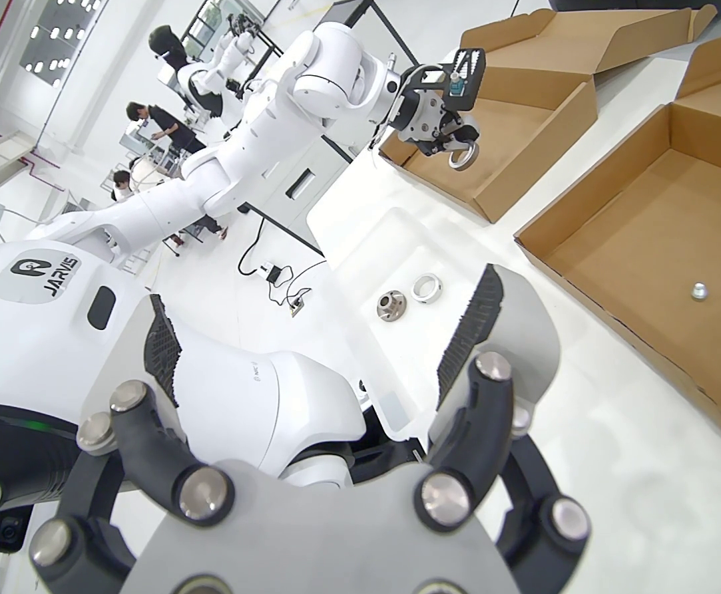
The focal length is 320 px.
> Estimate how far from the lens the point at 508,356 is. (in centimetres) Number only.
8
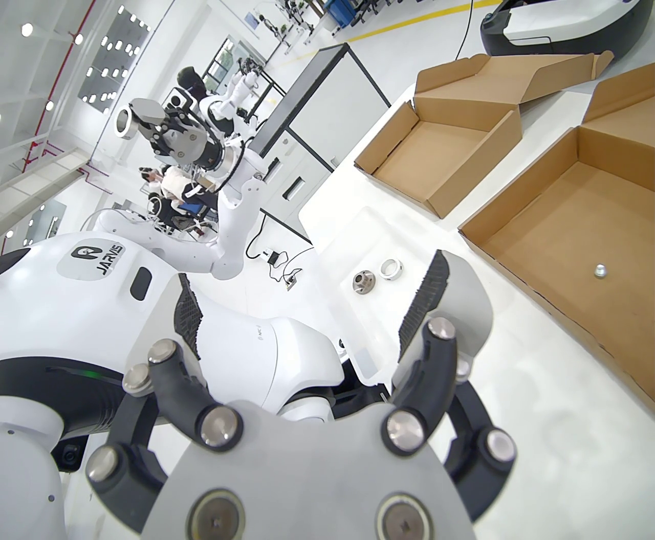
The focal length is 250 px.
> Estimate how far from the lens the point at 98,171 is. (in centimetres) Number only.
521
